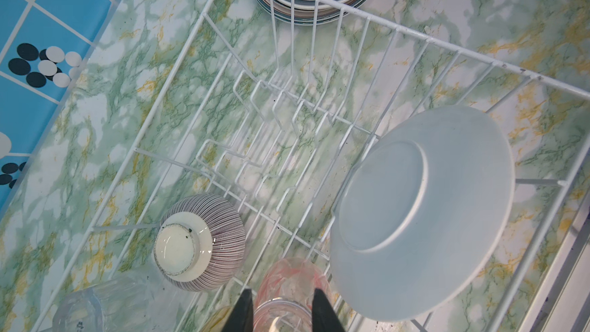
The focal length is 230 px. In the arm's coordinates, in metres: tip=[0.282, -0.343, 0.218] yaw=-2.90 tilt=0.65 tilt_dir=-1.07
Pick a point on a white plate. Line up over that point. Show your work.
White plate: at (425, 206)
Spot straight below the gripper: (308, 240)
Error right in the picture ≈ 0.084 m
Error up in the picture ≈ 0.037 m
Picture right, in the arm's axes = (cos(yaw), sin(yaw)) = (cos(-2.90), sin(-2.90)) = (-0.971, -0.239)
Picture up, in the arm's axes = (-sin(yaw), cos(yaw)) = (0.239, -0.971)
Move = error right × picture right + error up × picture up = 0.084 × (-0.971, -0.239) + 0.037 × (0.239, -0.971) = (-0.073, -0.056) m
Goal = tip + move = (0.282, -0.343) + (-0.073, -0.056) = (0.209, -0.399) m
Distance to move = √((-0.073)² + (-0.056)²) = 0.092 m
Lined up before the move (within 0.02 m)? 0.092 ≥ 0.02, so no
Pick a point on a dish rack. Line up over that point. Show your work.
Dish rack: at (299, 140)
Spot straight below the gripper: (308, 240)
Error right in the picture ≈ -0.009 m
Error up in the picture ≈ 0.126 m
Picture right, in the arm's axes = (cos(yaw), sin(yaw)) = (cos(-2.90), sin(-2.90)) = (-0.971, -0.239)
Picture up, in the arm's axes = (-sin(yaw), cos(yaw)) = (0.239, -0.971)
Move = error right × picture right + error up × picture up = -0.009 × (-0.971, -0.239) + 0.126 × (0.239, -0.971) = (0.039, -0.120) m
Goal = tip + move = (0.282, -0.343) + (0.039, -0.120) = (0.321, -0.463) m
Distance to move = √(0.039² + (-0.120)²) = 0.126 m
Lined up before the move (within 0.02 m)? 0.126 ≥ 0.02, so no
